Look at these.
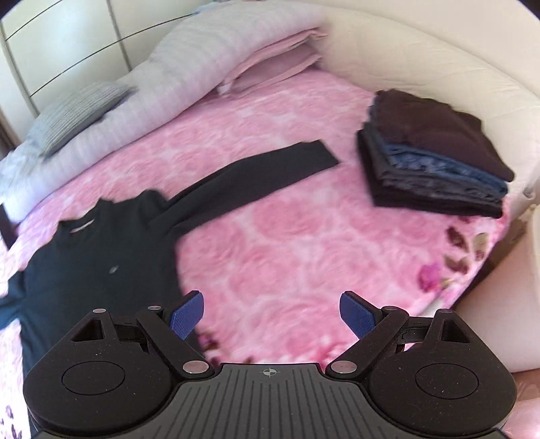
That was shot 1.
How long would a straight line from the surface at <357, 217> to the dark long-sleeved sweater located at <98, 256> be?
0.523 m

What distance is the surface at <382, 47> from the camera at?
0.541 m

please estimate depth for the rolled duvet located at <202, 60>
0.593 m

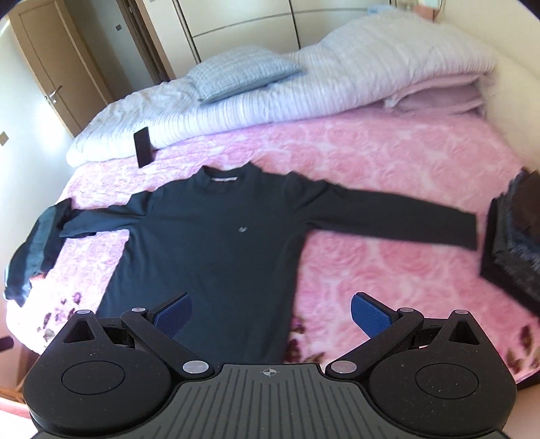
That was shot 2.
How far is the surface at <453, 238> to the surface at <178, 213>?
0.659 m

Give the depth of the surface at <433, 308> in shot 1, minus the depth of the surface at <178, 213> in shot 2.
-0.313 m

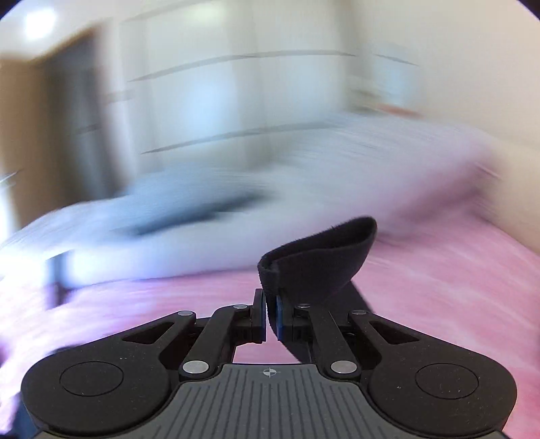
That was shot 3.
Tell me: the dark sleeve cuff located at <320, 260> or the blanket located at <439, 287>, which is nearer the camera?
The dark sleeve cuff

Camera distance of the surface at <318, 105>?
1.544 m

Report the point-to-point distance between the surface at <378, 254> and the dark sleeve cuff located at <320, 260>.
0.416 m

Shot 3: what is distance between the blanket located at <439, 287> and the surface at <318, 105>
1.538 m

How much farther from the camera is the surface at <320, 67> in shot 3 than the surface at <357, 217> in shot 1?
0.985 m

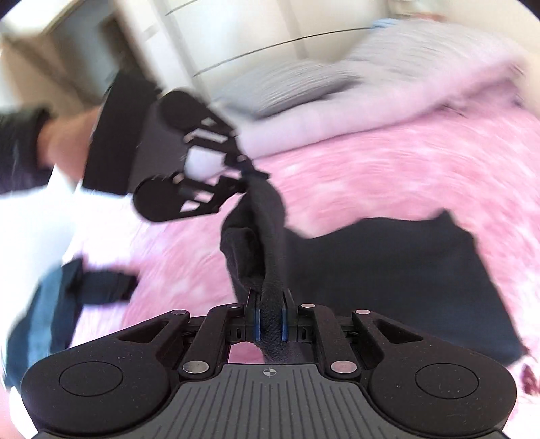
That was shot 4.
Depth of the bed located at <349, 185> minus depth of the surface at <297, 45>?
-0.976 m

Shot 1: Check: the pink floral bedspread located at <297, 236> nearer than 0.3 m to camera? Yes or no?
No

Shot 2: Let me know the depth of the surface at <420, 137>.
0.600 m

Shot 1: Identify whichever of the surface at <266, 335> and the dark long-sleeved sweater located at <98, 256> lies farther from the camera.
The dark long-sleeved sweater located at <98, 256>

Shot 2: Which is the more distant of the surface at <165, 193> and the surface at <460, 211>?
The surface at <165, 193>

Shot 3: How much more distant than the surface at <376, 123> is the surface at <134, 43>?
0.586 m

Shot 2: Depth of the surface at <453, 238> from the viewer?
0.408 m

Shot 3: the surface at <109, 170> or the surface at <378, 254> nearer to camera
The surface at <378, 254>

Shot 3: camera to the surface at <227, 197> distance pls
0.649 m

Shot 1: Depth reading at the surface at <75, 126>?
0.570 m

